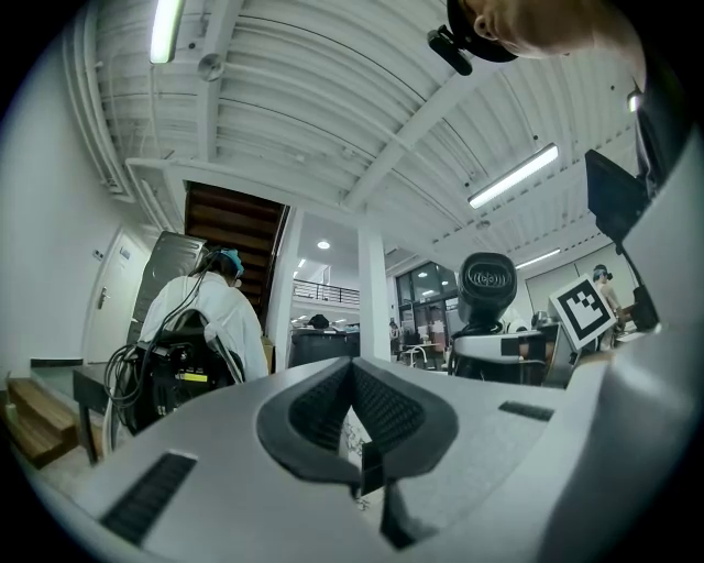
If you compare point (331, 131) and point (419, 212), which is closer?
point (331, 131)

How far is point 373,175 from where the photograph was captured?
152.5cm

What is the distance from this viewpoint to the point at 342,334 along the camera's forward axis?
173.7cm

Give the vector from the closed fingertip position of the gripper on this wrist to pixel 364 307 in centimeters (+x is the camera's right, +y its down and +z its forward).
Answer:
(13.6, 26.1, 164.9)

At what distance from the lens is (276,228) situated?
2029 mm

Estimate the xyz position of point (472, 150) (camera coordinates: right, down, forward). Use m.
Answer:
(1.274, -1.351, 1.249)

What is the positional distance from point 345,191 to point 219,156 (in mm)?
1502

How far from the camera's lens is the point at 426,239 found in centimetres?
278.2

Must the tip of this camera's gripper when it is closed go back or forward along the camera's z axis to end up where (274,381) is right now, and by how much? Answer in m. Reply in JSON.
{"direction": "back", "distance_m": 0.038}

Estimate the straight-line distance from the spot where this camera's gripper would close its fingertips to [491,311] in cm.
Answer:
16.1

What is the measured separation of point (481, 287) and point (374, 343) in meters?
1.49

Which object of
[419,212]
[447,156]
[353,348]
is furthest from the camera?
[419,212]

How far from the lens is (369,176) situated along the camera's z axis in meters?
1.57

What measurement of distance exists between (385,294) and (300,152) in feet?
5.66

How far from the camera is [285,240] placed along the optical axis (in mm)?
1841

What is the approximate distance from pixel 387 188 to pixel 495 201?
65.82 inches

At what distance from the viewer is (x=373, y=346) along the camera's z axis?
1499mm

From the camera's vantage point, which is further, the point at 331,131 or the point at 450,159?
the point at 450,159

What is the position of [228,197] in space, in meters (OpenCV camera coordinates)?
(-1.451, -0.956, 1.580)

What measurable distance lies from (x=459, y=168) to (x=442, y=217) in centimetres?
88.7

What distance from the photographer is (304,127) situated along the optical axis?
1.14 metres

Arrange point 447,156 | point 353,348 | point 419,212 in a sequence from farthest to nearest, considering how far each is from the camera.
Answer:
point 419,212 → point 353,348 → point 447,156

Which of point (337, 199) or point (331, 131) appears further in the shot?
point (337, 199)

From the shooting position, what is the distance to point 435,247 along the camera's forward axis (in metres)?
2.92

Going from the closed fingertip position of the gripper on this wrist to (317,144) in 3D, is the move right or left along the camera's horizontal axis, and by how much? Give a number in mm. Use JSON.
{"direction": "left", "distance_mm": 333}

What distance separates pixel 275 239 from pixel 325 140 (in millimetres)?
1352

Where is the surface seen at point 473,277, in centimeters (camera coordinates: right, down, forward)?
(13.5, -0.1, 15.9)
